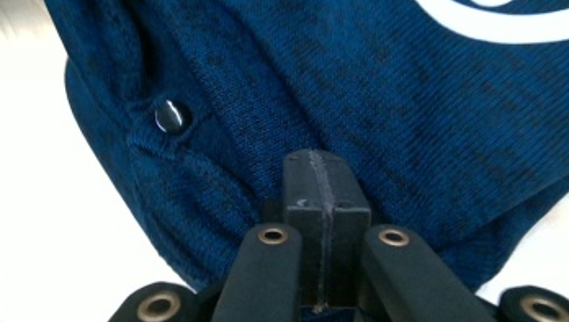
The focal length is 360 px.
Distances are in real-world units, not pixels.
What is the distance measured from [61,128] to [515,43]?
0.635 feet

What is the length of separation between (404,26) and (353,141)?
0.037m

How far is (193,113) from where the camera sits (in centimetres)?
14.3

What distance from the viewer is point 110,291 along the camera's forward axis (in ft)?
0.437

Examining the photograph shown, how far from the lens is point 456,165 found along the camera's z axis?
0.093 m

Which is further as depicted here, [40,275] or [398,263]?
[40,275]

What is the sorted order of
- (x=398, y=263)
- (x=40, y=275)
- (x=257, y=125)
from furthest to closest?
(x=40, y=275)
(x=257, y=125)
(x=398, y=263)

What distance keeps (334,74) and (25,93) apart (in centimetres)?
16.9

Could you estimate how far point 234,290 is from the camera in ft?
0.183

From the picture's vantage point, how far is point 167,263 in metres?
0.122

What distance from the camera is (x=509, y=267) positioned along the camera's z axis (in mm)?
111

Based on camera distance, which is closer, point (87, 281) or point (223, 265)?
point (223, 265)

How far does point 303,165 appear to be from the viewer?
0.318ft

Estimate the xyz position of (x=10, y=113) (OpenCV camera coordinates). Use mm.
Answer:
(-142, -25, 179)

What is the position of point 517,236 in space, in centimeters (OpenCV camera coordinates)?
(6.8, 2.2, 10.6)

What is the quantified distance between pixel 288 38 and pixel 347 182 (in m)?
0.064

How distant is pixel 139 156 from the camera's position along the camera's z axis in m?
0.141

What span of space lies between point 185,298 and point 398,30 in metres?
0.093

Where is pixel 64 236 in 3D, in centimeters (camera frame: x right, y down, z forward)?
(-9.1, 3.1, 14.6)

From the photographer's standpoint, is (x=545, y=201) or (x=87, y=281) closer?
(x=545, y=201)

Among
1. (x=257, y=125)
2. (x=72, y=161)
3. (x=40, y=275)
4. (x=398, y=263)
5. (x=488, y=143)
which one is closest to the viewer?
(x=398, y=263)

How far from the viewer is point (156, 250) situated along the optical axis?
0.429 feet
